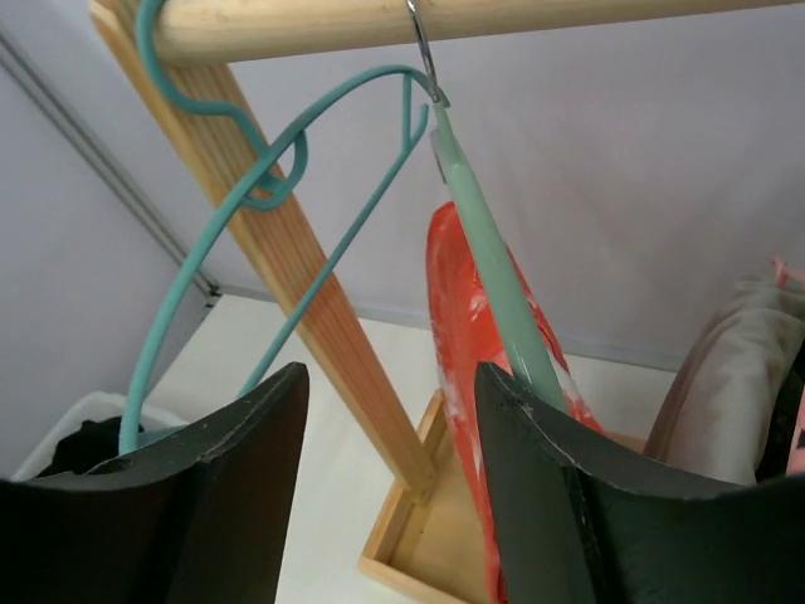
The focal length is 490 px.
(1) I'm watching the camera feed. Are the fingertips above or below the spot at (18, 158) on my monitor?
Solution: Below
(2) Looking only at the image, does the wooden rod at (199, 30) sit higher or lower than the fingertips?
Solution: Higher
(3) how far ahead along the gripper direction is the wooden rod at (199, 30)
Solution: 13 centimeters
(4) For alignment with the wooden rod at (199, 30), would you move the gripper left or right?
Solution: Left
